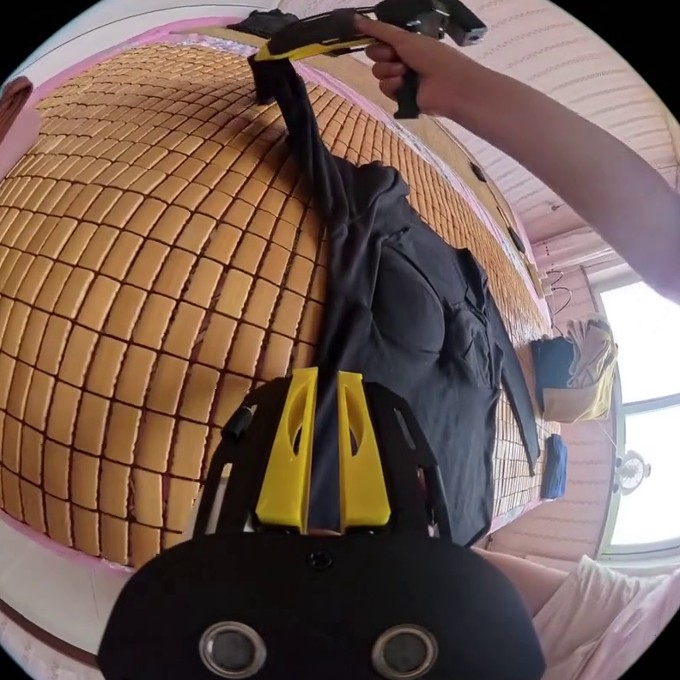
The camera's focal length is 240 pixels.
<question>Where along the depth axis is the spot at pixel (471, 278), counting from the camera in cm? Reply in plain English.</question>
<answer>45.7 cm, roughly.</answer>
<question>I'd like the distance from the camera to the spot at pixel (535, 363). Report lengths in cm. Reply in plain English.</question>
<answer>That's 68.3 cm.</answer>
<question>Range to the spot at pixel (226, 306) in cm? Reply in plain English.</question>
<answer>It's about 17.9 cm away.</answer>
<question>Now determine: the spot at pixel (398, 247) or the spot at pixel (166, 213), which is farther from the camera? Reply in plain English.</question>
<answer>The spot at pixel (398, 247), by depth.</answer>
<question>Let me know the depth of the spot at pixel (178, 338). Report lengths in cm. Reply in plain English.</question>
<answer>Around 15.3 cm.</answer>
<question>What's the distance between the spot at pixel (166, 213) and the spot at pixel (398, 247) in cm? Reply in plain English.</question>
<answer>Straight line: 27.7 cm.</answer>
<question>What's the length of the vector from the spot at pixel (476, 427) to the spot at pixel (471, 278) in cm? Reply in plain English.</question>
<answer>29.6 cm</answer>
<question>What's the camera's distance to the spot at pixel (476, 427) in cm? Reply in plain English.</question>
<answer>Maybe 33.6 cm.</answer>
